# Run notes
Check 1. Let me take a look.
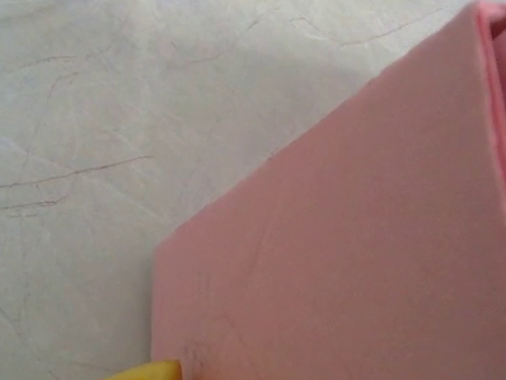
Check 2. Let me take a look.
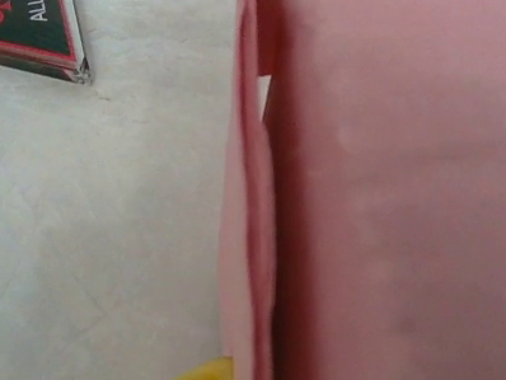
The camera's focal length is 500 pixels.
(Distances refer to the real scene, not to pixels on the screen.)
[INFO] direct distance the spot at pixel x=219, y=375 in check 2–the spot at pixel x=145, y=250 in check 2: 2.7 inches
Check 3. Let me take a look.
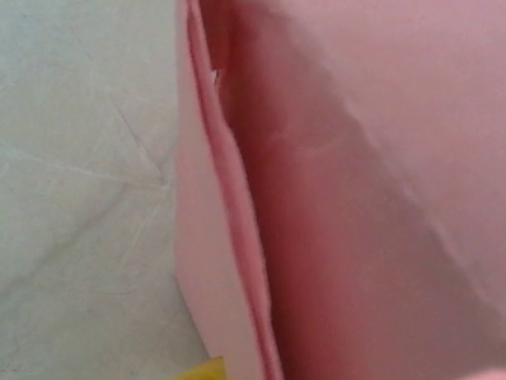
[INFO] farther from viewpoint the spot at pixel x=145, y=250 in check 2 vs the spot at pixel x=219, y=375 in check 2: the spot at pixel x=145, y=250 in check 2
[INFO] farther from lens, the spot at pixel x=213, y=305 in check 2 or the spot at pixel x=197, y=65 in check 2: the spot at pixel x=197, y=65 in check 2
